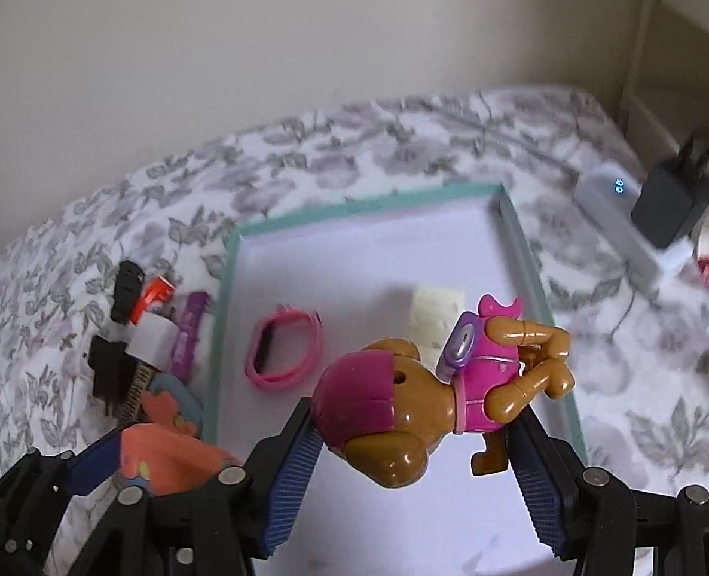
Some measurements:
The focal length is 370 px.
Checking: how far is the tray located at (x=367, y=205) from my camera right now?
~29.3 cm

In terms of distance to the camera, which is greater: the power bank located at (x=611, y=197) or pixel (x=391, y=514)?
the power bank located at (x=611, y=197)

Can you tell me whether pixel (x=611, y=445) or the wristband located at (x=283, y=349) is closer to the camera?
pixel (x=611, y=445)

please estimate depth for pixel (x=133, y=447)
~14.3 cm

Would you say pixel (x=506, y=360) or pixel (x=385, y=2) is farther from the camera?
pixel (x=385, y=2)

